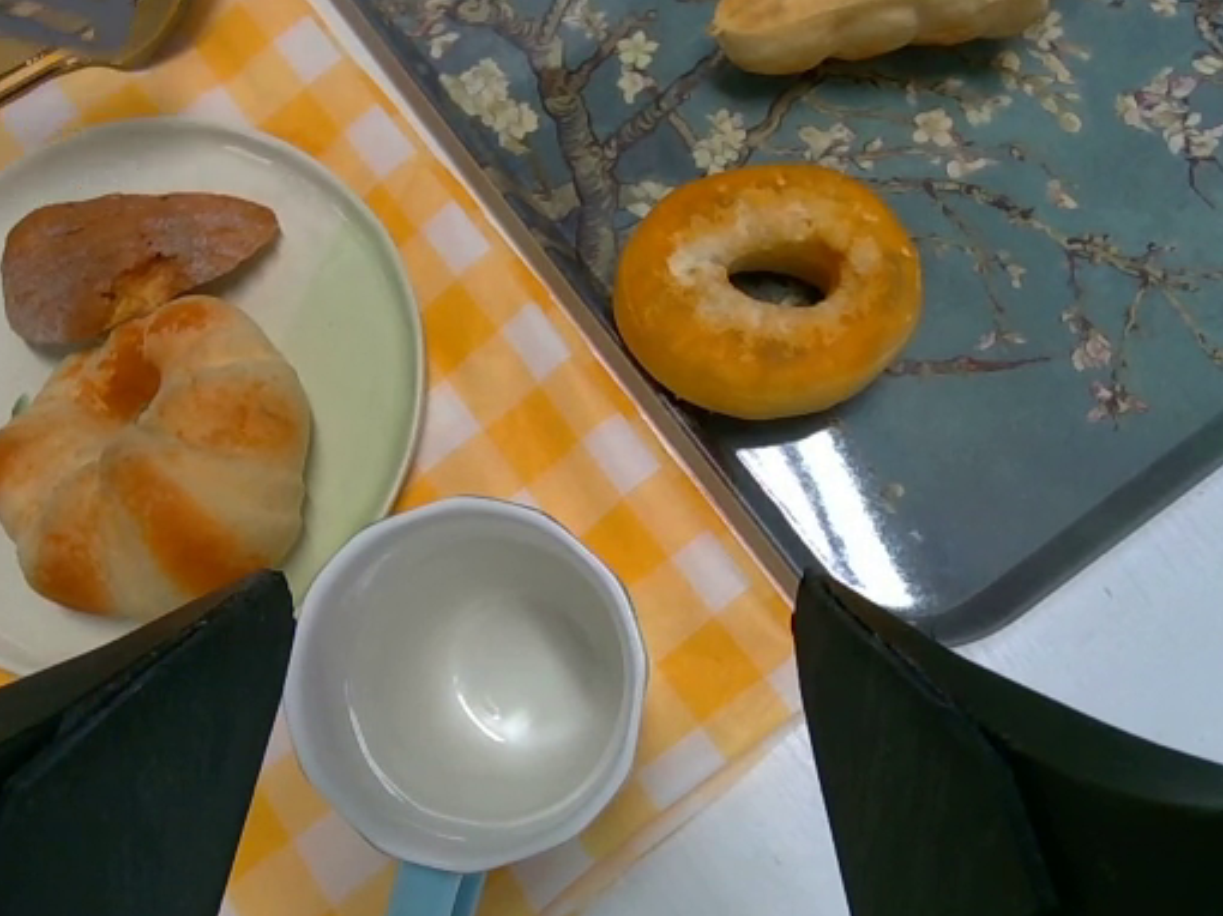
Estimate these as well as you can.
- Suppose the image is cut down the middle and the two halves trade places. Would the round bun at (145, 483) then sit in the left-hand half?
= no
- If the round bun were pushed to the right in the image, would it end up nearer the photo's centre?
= yes
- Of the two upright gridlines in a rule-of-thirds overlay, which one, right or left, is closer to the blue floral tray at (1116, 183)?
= right
